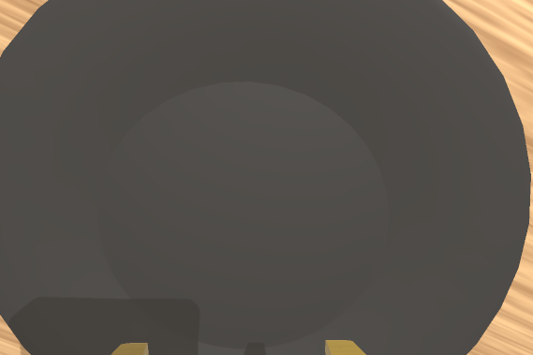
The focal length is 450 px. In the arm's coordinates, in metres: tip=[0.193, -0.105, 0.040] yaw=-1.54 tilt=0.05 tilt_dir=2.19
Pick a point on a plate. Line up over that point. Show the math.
Plate: at (246, 200)
Where the gripper would land: (242, 229)
Error right in the picture: about 0.001 m
Error up in the picture: about 0.013 m
Picture right, in the arm's axes = (cos(yaw), sin(yaw)) = (cos(-1.54), sin(-1.54)) = (0.031, -1.000)
Picture up, in the arm's axes = (-sin(yaw), cos(yaw)) = (1.000, 0.031)
Move = error right * picture right + error up * picture up = 0.001 * (0.031, -1.000) + 0.013 * (1.000, 0.031) = (0.013, -0.001) m
Target = tip + move = (0.193, -0.105) + (0.013, -0.001) = (0.206, -0.106) m
Length of the move = sqrt(0.013^2 + (-0.001)^2) = 0.013 m
Lined up before moving (within 0.02 m)? 0.013 < 0.02, so yes
